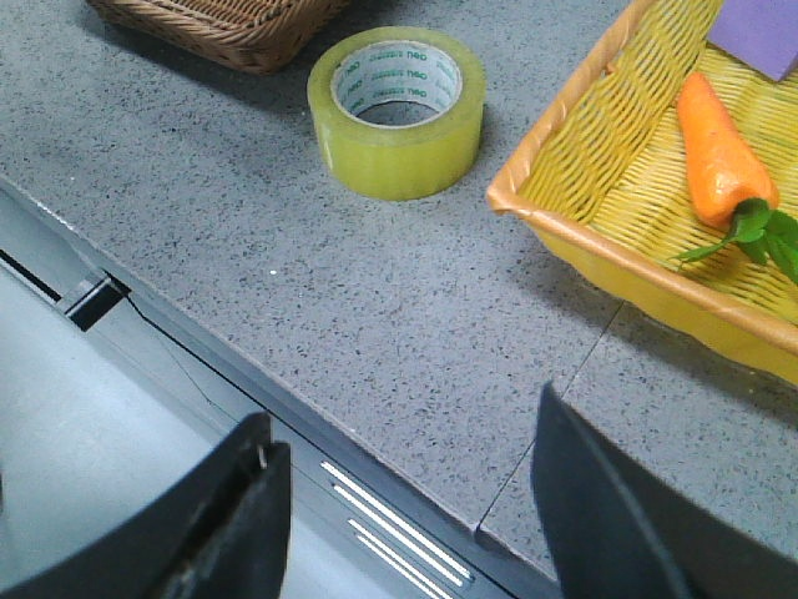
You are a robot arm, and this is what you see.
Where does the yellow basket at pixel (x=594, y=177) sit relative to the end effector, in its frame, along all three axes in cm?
10.9 to the right, then 0.5 up, then 25.5 forward

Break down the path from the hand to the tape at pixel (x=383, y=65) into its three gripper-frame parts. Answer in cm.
1.4 to the left, then 6.4 up, then 34.4 forward

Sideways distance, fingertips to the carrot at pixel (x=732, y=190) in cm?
17.1 to the right

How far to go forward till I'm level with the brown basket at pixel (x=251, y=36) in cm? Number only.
31.8

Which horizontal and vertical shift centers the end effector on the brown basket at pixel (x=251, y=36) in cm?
9.5 to the left, then 8.0 up

